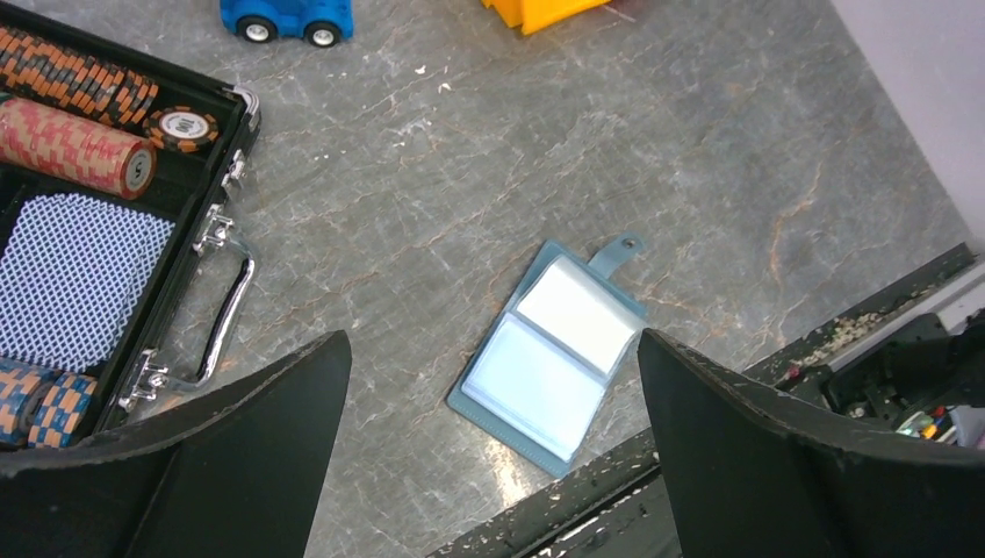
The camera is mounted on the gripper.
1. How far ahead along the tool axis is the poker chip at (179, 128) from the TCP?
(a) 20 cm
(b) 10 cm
(a) 20 cm
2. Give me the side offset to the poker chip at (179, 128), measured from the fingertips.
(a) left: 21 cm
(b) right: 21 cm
(a) left: 21 cm
